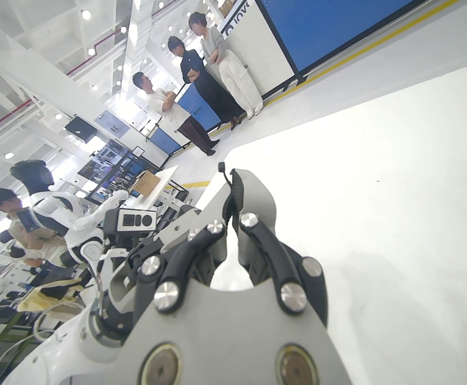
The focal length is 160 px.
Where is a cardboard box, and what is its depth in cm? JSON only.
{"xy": [146, 182], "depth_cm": 161.0}
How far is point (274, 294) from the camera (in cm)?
6.1
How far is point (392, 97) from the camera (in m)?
0.322
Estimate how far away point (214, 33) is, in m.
1.937
